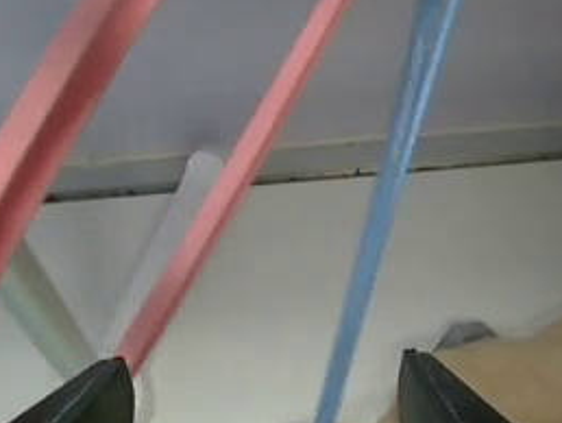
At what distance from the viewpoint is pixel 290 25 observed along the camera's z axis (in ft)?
1.73

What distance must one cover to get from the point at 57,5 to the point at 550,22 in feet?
0.98

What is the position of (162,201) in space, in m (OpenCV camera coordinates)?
(-0.083, -0.006, 0.609)

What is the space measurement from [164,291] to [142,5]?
0.10m

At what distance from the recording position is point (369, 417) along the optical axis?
0.53 metres

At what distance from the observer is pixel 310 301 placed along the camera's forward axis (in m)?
0.57

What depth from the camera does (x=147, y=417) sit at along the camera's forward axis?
52.6cm

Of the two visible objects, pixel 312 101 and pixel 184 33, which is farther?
pixel 312 101

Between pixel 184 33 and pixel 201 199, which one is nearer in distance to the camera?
pixel 184 33

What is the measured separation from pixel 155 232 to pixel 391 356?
0.18 m

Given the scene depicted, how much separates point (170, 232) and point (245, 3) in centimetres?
16.0

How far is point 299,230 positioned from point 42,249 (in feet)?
0.58

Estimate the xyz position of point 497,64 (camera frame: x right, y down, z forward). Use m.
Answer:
(0.145, -0.097, 0.577)

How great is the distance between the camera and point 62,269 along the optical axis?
0.59 m

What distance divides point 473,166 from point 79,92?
496 mm

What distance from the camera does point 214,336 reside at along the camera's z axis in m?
0.56

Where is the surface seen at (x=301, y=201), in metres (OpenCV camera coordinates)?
(0.015, -0.006, 0.605)

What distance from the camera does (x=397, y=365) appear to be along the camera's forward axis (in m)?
0.54

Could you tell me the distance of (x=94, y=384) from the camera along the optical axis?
12.5 cm

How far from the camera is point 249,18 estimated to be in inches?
20.57
